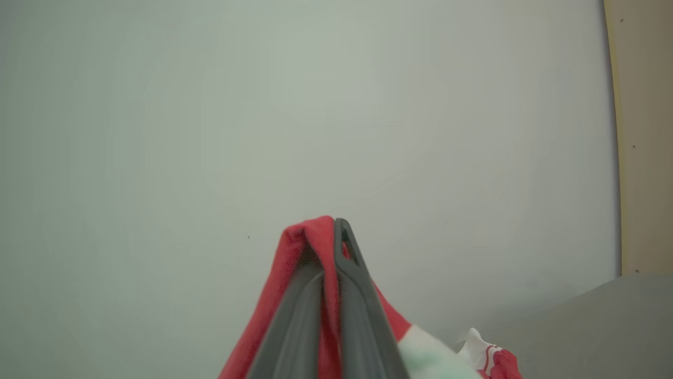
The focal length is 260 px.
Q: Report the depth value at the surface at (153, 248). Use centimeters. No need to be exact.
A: 55 cm
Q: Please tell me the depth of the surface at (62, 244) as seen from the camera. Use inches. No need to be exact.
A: 20 in
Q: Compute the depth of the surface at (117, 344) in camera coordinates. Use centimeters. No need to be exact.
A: 54 cm
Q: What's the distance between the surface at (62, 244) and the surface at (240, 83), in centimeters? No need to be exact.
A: 51 cm
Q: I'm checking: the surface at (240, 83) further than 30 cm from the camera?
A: yes
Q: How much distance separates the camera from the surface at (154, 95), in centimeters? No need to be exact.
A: 54 cm
